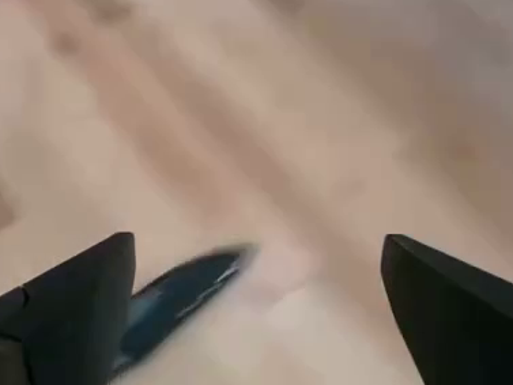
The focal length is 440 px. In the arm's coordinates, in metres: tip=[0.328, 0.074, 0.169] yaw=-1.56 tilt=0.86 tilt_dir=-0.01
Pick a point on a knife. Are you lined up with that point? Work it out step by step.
Knife: at (178, 295)
Going straight down, the gripper lands at: (230, 349)
Gap right in the image ≈ -0.031 m
Gap up in the image ≈ 0.028 m
Image right, in the arm's axes = (cos(yaw), sin(yaw)) = (cos(-1.56), sin(-1.56)) = (0.011, -1.000)
Image up, in the arm's axes = (-sin(yaw), cos(yaw)) = (1.000, 0.011)
Move = gap right × image right + gap up × image up = -0.031 × (0.011, -1.000) + 0.028 × (1.000, 0.011) = (0.028, 0.031) m
New position = tip + move = (0.328, 0.074) + (0.028, 0.031) = (0.356, 0.105) m
Length of the move = √(0.028² + 0.031²) = 0.042 m
Lined up (within 0.02 m)? 0.042 ≥ 0.02, so no
